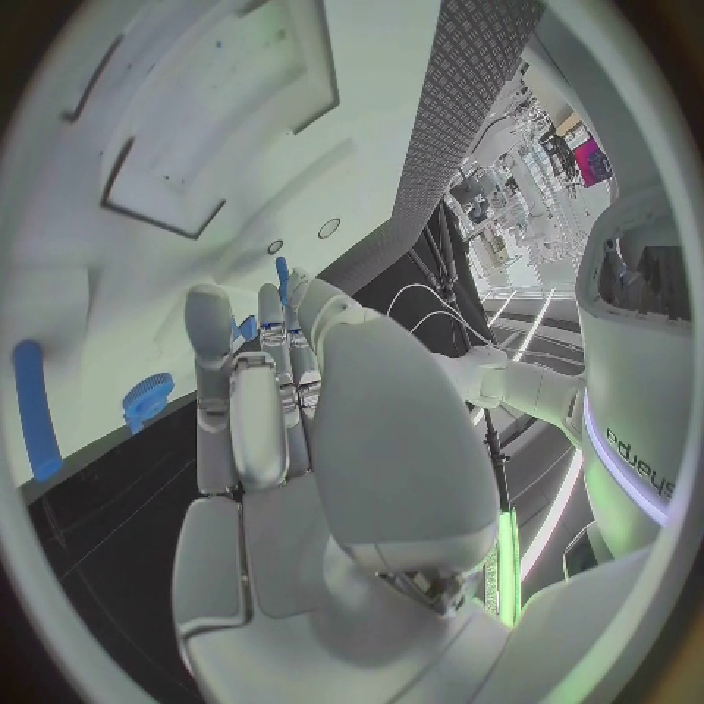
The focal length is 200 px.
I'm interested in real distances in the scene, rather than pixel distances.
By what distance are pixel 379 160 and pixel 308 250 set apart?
8.5 centimetres

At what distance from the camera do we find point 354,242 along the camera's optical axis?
0.753ft

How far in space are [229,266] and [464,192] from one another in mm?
3011

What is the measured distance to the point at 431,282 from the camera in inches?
24.11

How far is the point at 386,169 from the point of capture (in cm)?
13.4

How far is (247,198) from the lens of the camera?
0.078 meters

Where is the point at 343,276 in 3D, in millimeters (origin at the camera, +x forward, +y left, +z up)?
(337, 3, 104)

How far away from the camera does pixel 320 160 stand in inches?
3.46

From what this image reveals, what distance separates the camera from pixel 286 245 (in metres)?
0.139

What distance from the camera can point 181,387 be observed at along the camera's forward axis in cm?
22.4

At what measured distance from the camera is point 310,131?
0.222 ft

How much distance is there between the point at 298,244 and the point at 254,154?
8.9 cm

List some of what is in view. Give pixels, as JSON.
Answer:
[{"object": "task board", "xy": [176, 220]}]

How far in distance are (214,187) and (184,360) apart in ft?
0.576

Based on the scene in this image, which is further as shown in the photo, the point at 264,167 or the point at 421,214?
the point at 421,214

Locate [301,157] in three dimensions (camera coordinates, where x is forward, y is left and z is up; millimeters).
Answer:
(78, 21, 75)

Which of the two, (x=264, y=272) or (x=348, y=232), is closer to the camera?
(x=264, y=272)

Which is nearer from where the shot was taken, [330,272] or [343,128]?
[343,128]
